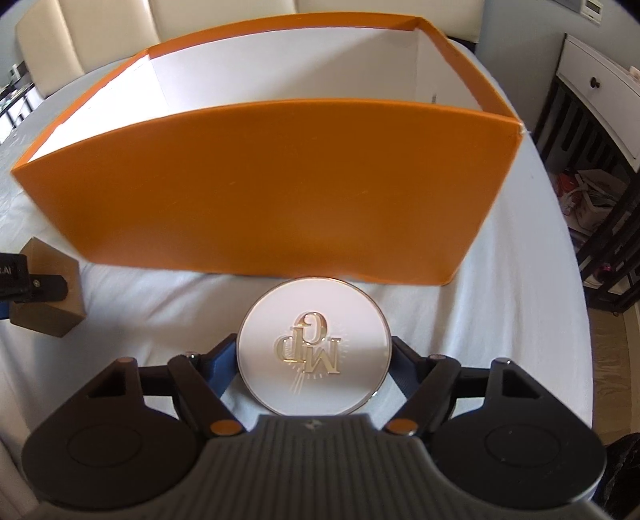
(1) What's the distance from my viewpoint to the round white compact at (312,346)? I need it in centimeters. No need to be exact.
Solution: Around 12 centimeters
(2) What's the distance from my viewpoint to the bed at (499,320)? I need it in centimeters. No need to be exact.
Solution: Around 17 centimeters
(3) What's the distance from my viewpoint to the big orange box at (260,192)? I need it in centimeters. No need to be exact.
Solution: Around 13 centimeters
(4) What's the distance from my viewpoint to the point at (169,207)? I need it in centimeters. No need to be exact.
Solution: Around 14 centimeters
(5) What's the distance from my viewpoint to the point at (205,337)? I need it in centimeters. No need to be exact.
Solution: Around 17 centimeters
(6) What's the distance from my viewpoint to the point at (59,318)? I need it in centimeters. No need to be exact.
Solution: Around 16 centimeters
